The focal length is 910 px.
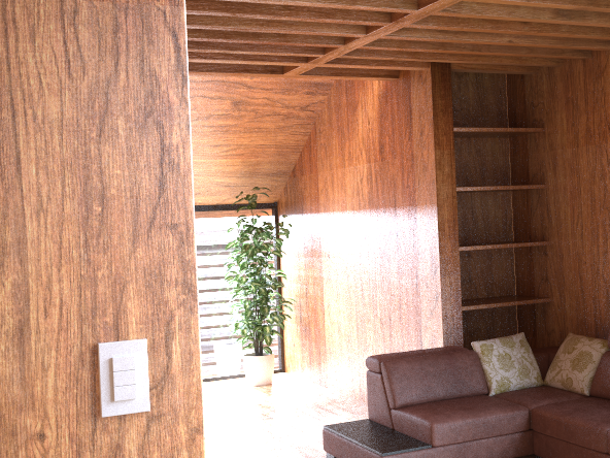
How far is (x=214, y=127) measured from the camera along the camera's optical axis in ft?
23.8

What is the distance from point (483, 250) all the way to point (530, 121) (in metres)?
0.94

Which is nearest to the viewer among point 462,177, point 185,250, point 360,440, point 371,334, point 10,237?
point 10,237

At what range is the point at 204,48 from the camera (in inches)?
192

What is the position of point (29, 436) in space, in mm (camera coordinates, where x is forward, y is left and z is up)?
(1567, 450, -341)

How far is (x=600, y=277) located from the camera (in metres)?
5.48

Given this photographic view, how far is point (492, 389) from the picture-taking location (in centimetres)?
527

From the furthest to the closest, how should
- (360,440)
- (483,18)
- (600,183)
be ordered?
(600,183) → (360,440) → (483,18)

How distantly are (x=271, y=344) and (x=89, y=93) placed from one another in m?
6.96

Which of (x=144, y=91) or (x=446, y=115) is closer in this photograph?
(x=144, y=91)

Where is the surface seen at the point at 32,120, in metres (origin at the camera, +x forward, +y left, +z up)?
(1.57, 0.45, 0.18)

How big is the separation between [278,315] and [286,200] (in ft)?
3.35

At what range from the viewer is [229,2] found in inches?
160

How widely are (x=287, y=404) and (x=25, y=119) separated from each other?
220 inches

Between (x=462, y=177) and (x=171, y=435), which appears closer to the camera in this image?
(x=171, y=435)

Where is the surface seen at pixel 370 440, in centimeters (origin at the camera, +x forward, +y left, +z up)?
(487, -35, -113)

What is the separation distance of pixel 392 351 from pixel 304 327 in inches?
66.9

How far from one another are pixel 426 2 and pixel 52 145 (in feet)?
9.03

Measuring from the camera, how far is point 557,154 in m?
5.82

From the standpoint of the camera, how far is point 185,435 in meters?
1.66

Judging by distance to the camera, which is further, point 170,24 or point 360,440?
point 360,440

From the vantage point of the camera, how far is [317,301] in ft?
25.0

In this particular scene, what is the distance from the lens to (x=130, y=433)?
162 cm
